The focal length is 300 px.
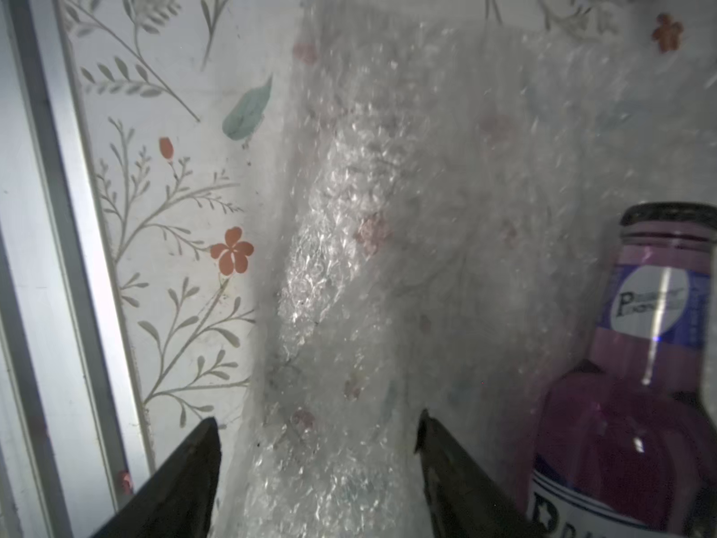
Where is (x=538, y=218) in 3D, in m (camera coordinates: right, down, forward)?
(0.088, -0.024, 0.161)

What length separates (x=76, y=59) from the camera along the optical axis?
0.372 feet

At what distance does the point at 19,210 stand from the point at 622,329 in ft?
0.857

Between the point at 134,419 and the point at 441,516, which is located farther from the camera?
the point at 134,419

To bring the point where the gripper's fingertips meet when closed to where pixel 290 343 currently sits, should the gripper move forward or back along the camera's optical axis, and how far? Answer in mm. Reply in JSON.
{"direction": "forward", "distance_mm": 44}

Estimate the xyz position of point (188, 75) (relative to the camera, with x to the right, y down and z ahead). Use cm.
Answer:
(-7.5, -7.9, 12.3)

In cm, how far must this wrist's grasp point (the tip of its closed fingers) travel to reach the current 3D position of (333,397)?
5.1

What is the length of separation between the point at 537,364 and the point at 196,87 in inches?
8.11

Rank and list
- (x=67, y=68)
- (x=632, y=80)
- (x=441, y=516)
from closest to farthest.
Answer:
(x=441, y=516), (x=67, y=68), (x=632, y=80)

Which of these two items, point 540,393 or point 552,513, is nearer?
point 552,513

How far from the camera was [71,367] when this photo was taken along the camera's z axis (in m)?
0.121

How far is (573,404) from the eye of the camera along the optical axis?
5.62 inches

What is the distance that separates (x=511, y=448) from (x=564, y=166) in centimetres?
13.6

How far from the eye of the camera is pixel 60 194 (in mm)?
115

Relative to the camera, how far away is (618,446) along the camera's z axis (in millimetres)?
128

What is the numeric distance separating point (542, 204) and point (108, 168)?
20.3 cm

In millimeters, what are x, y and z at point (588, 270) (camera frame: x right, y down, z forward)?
(115, 1, 169)

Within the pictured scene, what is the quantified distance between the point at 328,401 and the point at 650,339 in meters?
0.136

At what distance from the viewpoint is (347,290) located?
5.64 inches

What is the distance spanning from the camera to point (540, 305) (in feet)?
0.541

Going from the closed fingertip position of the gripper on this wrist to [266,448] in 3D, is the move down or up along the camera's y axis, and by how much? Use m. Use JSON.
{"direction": "down", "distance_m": 0.030}

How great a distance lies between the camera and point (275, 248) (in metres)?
0.136

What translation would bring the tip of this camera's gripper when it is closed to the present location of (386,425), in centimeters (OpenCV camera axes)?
(2.4, 2.2, 5.7)

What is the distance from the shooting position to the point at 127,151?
0.120 meters

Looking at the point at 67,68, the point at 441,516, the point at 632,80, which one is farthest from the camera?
the point at 632,80

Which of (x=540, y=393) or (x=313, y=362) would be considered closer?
(x=313, y=362)

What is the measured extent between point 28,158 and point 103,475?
0.135m
